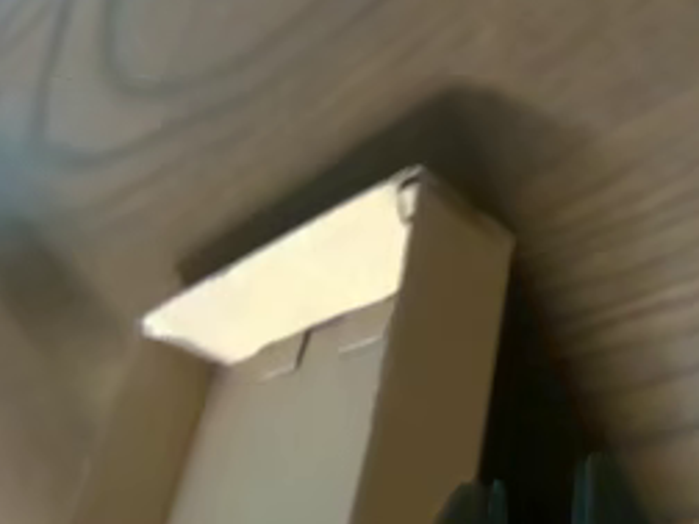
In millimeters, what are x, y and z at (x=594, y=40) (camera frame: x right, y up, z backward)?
(62, 56, -219)

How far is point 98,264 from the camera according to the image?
47.4 centimetres

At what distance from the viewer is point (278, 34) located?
0.310 m

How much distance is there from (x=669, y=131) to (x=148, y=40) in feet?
0.751

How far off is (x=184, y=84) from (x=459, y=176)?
13.9cm

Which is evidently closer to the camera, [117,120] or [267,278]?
[267,278]

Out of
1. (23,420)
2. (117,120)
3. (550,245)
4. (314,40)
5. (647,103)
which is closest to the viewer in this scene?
(647,103)

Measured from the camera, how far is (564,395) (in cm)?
27.0

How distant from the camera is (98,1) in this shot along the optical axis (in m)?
0.388

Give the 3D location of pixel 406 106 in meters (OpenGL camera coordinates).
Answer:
(0.018, 0.048, -0.277)

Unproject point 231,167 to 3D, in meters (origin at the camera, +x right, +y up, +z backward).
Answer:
(-0.043, 0.037, -0.359)

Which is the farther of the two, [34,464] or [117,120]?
[34,464]

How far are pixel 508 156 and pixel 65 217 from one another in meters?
0.294

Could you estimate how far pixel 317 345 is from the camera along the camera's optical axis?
1.114ft

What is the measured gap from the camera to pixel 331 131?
30.8 centimetres

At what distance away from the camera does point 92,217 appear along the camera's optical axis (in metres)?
0.461

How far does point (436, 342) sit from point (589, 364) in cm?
5.2

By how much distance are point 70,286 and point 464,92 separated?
31.3cm

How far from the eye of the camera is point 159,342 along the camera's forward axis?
1.317 ft

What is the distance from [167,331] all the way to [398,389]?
0.191 metres

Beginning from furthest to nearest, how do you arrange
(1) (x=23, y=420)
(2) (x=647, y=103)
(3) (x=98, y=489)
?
1. (1) (x=23, y=420)
2. (3) (x=98, y=489)
3. (2) (x=647, y=103)

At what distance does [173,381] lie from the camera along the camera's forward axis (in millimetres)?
399

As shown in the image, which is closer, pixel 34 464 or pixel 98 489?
pixel 98 489
